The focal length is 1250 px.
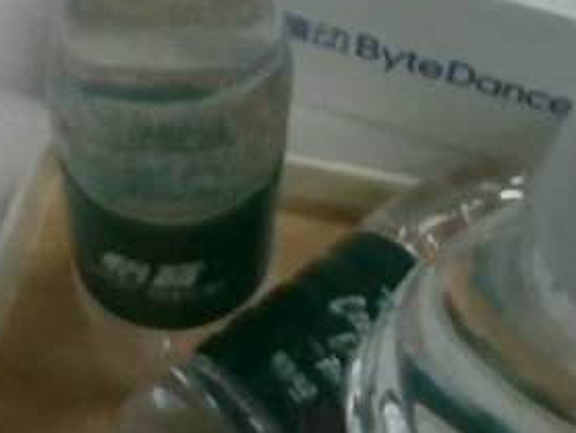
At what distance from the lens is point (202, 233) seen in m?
0.317

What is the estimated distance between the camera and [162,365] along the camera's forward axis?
0.377m

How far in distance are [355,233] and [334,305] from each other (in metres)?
0.030

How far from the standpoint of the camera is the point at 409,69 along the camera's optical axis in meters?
0.418

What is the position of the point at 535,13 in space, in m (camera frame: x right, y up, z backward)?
(0.075, 0.061, -0.380)

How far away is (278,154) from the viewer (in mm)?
320

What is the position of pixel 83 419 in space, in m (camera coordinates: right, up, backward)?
(-0.063, -0.063, -0.385)

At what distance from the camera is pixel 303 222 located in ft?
1.396

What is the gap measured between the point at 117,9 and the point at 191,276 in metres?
0.094

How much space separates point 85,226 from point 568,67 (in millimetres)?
164

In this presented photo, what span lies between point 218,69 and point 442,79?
158 millimetres

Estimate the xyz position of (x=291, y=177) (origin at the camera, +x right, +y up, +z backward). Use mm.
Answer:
(1, 13, -419)

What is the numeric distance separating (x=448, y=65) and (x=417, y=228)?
7.9 centimetres

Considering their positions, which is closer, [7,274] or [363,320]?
[363,320]

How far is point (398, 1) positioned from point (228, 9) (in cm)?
13.7

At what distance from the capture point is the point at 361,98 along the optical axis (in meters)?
0.438

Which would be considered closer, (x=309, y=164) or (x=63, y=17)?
(x=63, y=17)

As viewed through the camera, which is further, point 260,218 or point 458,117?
point 458,117

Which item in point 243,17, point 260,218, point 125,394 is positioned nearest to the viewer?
point 243,17

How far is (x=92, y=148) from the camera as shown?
292 mm

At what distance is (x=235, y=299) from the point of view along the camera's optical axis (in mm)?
359

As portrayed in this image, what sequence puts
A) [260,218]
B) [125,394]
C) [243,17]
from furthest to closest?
[125,394]
[260,218]
[243,17]

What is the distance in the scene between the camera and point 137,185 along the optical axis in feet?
0.980
